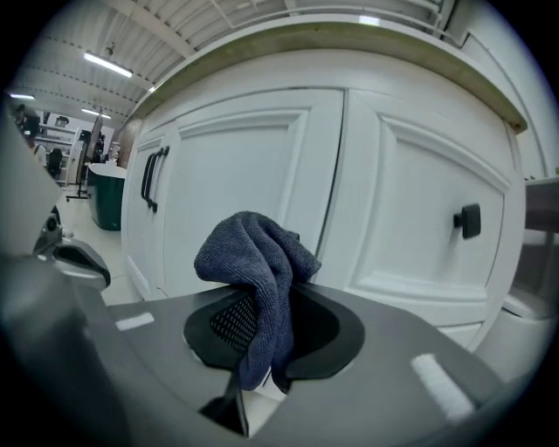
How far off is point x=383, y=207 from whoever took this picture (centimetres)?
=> About 8.6 centimetres.
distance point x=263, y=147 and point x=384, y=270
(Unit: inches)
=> The distance is about 6.1 inches.
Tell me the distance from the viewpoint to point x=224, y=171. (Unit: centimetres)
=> 13.4 centimetres, roughly.
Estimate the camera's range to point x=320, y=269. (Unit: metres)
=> I'd say 0.103 metres.
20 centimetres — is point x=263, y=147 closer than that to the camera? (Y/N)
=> Y
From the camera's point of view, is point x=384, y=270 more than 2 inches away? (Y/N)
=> Y
